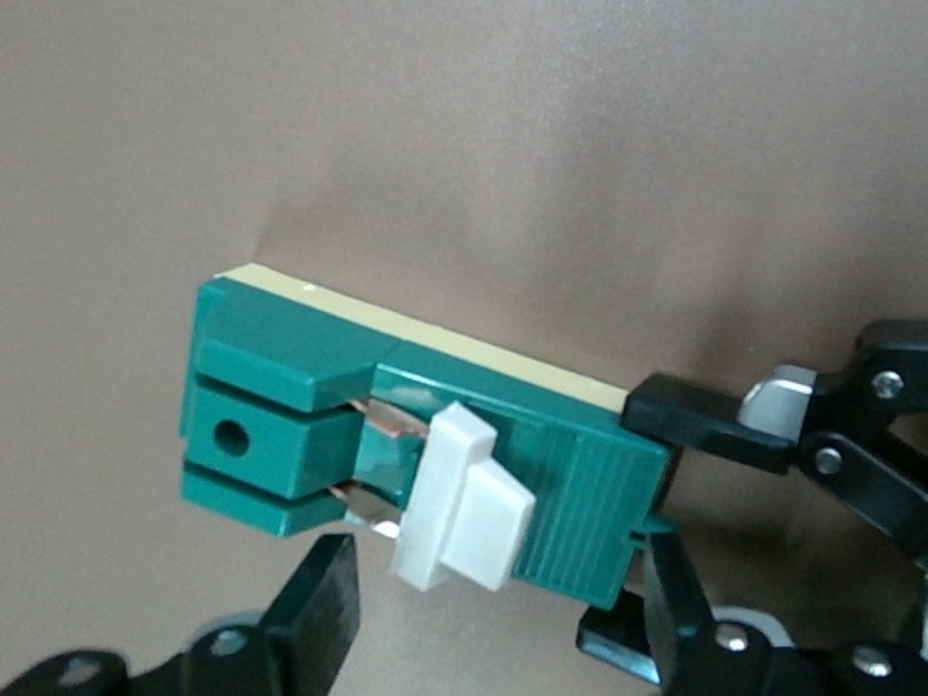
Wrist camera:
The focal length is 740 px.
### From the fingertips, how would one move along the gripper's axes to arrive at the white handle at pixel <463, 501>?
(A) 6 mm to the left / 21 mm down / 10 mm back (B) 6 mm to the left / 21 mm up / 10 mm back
(B) 6 mm to the left / 21 mm up / 10 mm back

